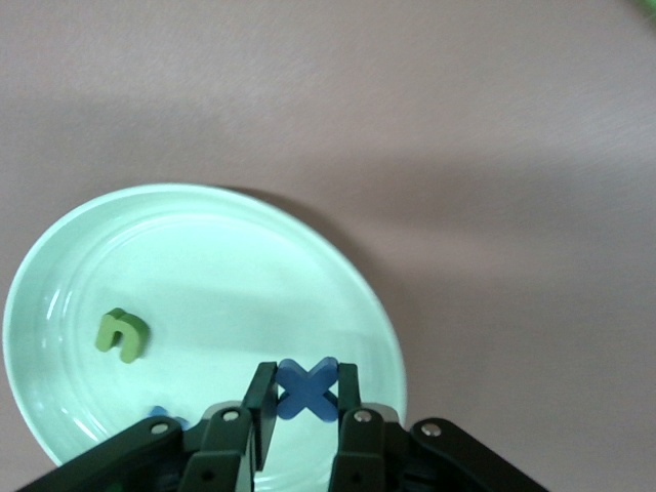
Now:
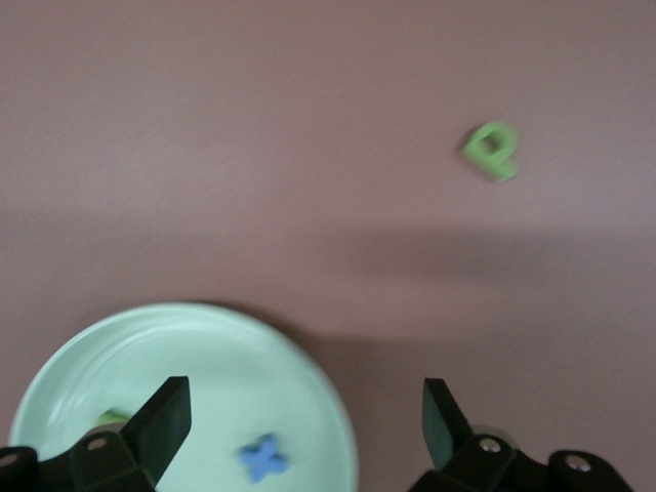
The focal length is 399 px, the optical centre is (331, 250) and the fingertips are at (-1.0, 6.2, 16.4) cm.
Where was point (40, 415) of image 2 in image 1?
[35, 306]
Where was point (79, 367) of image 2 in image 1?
[77, 256]
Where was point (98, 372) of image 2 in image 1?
[102, 264]
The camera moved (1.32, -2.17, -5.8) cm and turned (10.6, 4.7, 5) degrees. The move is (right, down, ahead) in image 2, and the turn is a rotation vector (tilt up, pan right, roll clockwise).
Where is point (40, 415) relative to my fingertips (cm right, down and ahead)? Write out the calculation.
In image 1: (35, 306)
Lens distortion: small
Without the rotation = (35, 306) rotated by (-10.6, -4.7, -5) degrees = (-27, 422)
Shift in x = -27 - 40 = -67 px
Pixels from centre = -27 - 331 = -358 px
Depth = (focal length × move right - pixels from centre × move ahead) / shift = (399 × 1.32 - (-358) × (-5.8)) / (-67) = (526.68 - 2076.4) / (-67) = -1549.72 / (-67) = 23.1 cm
Right of the camera ≈ -17.1 cm
Down from the camera ≈ 9.7 cm
Offset = (right, down, depth) - fingertips = (-17.1, 9.7, 23.1) - (-1.0, 6.2, 16.4) = (-16.1, 3.5, 6.7) cm
If I closed now, would that point be between the fingertips? no
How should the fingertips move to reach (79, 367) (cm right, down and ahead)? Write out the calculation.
In image 1: (77, 256)
Lens distortion: small
Without the rotation = (77, 256) rotated by (-10.6, -4.7, -5) degrees = (26, 359)
Shift in x = 26 - 79 = -53 px
Pixels from centre = 26 - 331 = -305 px
Depth = (focal length × move right - pixels from centre × move ahead) / shift = (399 × 1.32 - (-305) × (-5.8)) / (-53) = (526.68 - 1769) / (-53) = -1242.32 / (-53) = 23.4 cm
Right of the camera ≈ -15.0 cm
Down from the camera ≈ 7.0 cm
Offset = (right, down, depth) - fingertips = (-15.0, 7.0, 23.4) - (-1.0, 6.2, 16.4) = (-14.0, 0.8, 7.0) cm
If I closed now, would that point be between the fingertips? no
